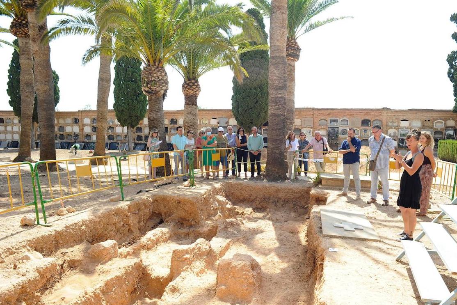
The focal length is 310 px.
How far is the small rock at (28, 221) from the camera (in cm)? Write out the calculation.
Edge pixels: (20, 221), (35, 221)
True size ≈ 24.8 cm
Size in pixels = 35 − 20 = 15 px
Depth = focal length × true size ÷ size in pixels = 310 × 24.8 ÷ 15 = 512.5 cm
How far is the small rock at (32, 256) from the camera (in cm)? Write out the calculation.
Edge pixels: (18, 258), (43, 256)
True size ≈ 33.5 cm
Size in pixels = √((43 − 18)² + (258 − 256)²) = 25 px
Depth = focal length × true size ÷ size in pixels = 310 × 33.5 ÷ 25 = 415.4 cm
